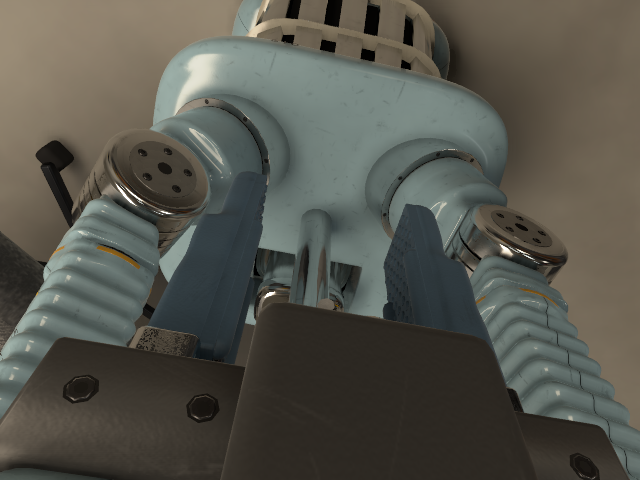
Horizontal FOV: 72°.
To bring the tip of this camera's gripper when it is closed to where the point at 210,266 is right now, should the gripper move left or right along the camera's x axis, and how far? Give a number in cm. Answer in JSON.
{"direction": "left", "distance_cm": 2.9}

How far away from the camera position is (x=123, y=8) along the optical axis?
0.99m

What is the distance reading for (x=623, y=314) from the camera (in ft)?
4.67

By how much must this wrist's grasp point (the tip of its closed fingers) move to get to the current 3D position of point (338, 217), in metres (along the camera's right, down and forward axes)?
(0.025, -0.028, 0.520)

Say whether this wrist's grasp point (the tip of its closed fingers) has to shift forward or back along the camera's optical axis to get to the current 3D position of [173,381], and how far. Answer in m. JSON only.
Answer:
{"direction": "back", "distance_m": 0.090}

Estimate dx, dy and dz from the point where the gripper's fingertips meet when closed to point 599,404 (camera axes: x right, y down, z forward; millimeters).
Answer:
(192, 121, 149)

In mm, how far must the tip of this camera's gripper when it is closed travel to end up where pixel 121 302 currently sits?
266

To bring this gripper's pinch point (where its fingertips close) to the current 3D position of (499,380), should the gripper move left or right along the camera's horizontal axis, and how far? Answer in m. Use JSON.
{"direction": "right", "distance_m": 0.018}

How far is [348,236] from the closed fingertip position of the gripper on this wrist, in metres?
0.54

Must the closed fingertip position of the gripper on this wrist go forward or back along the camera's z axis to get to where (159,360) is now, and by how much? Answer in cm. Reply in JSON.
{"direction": "back", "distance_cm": 8.7}

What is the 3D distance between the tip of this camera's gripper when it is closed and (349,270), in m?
0.67

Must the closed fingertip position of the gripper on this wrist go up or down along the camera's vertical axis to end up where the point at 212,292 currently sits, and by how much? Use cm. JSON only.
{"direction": "down", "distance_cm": 1.8}

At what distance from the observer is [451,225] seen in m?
0.52

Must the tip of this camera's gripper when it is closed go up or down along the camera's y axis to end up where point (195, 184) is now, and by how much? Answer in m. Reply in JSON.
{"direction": "up", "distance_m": 0.052}

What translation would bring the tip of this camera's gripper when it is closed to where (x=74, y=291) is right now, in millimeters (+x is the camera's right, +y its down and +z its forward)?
(-192, 46, 181)

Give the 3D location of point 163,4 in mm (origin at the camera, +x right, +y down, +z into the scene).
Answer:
(-348, -524, 978)

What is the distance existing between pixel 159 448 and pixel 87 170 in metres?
1.33

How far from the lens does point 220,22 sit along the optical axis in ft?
3.26

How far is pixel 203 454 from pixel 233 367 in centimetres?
1.5

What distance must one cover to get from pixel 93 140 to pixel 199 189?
2.859 feet
